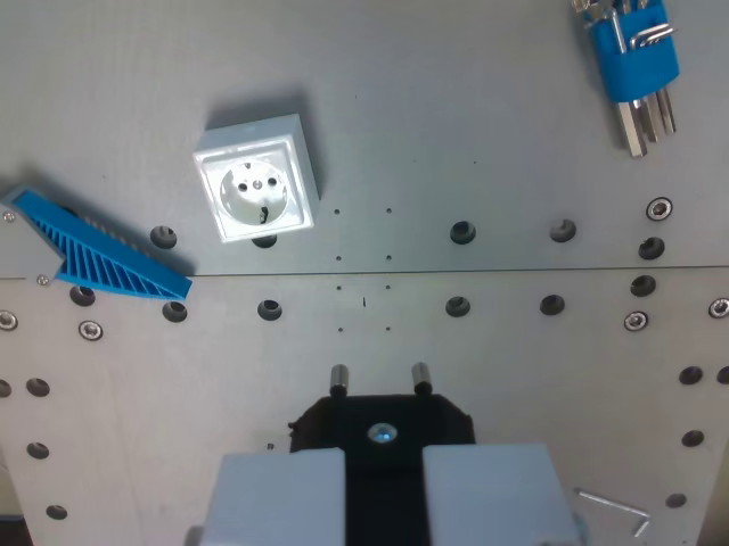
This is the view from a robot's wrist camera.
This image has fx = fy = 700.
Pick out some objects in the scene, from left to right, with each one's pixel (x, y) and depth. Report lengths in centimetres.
blue ribbed plastic part: [95, 259]; 46.2 cm
white power socket: [257, 179]; 43.2 cm
blue hex key set: [632, 39]; 41.3 cm
blue ribbed plastic part: [637, 74]; 41.9 cm

